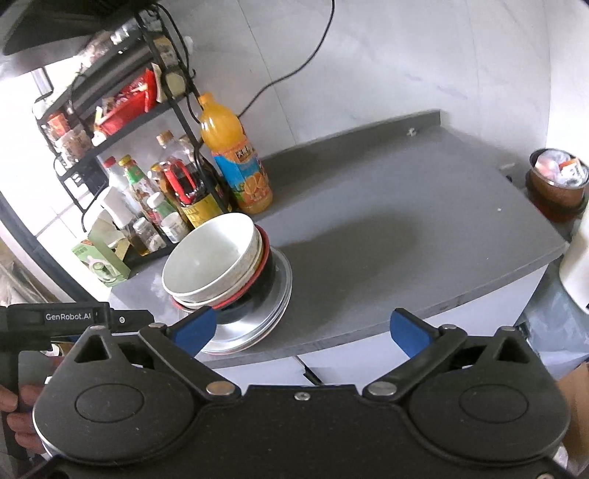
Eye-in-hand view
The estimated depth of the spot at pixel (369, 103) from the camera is 64.1 cm.
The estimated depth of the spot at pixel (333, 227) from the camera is 51.6 cm.
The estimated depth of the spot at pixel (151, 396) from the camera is 4.7 cm.
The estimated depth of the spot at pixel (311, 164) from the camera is 70.7 cm.
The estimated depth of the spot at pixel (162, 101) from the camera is 41.1 cm.
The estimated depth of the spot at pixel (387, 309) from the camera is 36.5 cm.
